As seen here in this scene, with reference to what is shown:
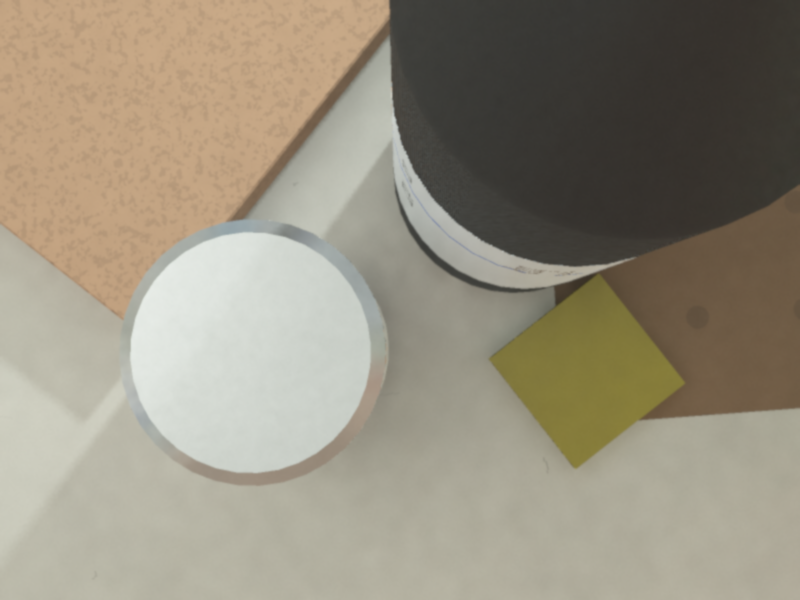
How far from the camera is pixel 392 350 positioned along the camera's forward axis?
1.442 ft

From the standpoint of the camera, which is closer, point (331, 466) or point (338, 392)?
point (338, 392)

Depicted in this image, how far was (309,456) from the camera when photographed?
1.078 feet

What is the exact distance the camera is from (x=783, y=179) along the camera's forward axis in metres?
0.203

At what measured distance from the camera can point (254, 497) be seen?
438mm

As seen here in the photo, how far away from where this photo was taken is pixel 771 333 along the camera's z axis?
17.31 inches

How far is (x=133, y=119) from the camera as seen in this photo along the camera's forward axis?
42.0cm

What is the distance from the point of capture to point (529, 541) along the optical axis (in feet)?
1.435

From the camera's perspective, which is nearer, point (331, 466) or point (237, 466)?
point (237, 466)

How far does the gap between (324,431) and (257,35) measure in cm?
16.1

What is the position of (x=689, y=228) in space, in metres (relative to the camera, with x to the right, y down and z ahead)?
(0.050, -0.012, 0.206)

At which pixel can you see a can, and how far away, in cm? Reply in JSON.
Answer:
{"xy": [253, 352], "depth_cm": 33.0}

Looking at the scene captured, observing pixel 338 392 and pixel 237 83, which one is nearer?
pixel 338 392

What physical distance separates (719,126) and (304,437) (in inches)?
6.96

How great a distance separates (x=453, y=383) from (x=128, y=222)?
12.9cm

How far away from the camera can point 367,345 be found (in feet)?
1.082

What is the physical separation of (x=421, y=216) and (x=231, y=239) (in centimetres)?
5.5

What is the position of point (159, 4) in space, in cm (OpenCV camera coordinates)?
(-8.4, -10.4, 42.1)
